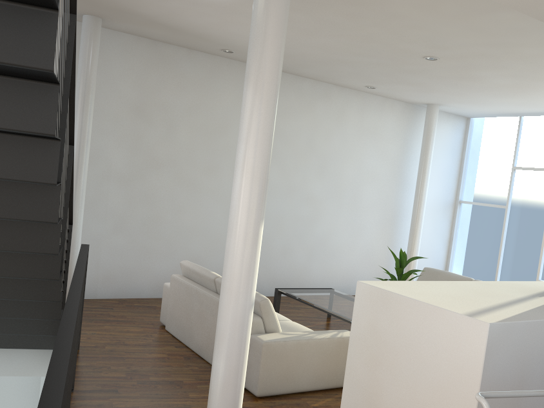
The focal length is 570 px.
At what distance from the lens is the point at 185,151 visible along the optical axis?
18.2 feet

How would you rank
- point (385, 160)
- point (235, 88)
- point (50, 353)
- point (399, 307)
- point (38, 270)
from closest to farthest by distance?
point (399, 307)
point (38, 270)
point (50, 353)
point (235, 88)
point (385, 160)

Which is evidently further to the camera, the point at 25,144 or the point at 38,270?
the point at 38,270

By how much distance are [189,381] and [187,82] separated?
3.04m

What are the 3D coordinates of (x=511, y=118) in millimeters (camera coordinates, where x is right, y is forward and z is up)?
(2997, 7144, 1064)

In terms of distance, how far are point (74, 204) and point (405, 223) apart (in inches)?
164

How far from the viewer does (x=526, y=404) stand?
2.29 meters

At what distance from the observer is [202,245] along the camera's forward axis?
5.74 meters

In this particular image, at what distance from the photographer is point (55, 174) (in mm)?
2056

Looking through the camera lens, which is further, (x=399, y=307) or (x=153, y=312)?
(x=153, y=312)

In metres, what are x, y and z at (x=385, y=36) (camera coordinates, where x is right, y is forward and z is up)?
(0.83, 4.18, 1.22)

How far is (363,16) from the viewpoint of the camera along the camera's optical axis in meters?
3.77

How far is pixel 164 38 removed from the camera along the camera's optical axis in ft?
16.9

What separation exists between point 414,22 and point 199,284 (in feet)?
7.67

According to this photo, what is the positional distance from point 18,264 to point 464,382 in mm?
2066

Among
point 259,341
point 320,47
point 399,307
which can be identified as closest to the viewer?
point 399,307

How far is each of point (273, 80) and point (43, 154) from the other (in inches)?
36.0

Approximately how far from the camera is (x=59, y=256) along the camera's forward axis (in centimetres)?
278

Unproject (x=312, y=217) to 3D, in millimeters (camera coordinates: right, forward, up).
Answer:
(463, 6447, -154)

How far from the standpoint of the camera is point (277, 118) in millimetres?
6066

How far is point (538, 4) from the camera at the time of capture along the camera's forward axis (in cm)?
259

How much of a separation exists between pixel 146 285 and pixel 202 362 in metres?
1.83

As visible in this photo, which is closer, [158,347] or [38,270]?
[38,270]
